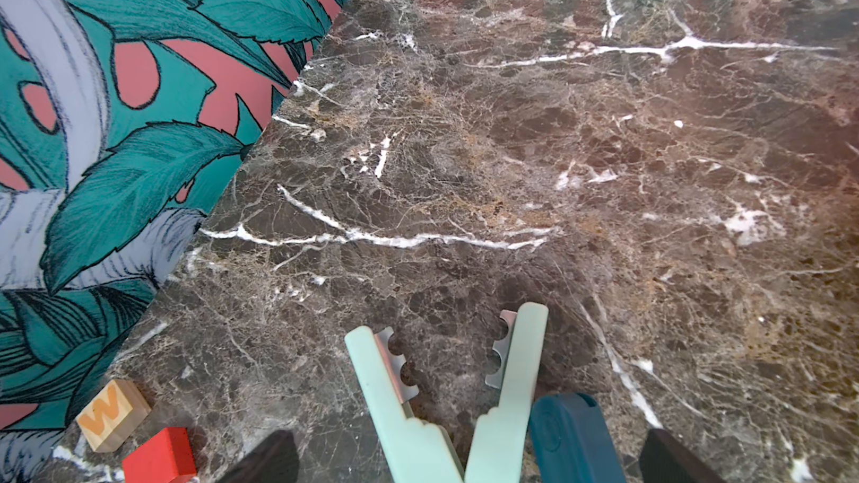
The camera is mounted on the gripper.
In the tool frame, the V-shaped mint pliers seen at x=443, y=448 is offset from the fingertips by 0.011 meters to the left, 0.078 meters down and 0.055 meters forward.
The end effector points straight at the red block seen at x=157, y=465 after shifting 0.180 meters to the left and 0.114 meters down.
In the left-right direction, the orange block seen at x=112, y=415 is displaced from the claw by 0.224 meters to the left.
Measured along the approach axis, the fingertips are short of the red block seen at x=157, y=465 by 0.070 meters.
The camera's distance to the orange block seen at x=112, y=415 comes out to 0.226 meters.
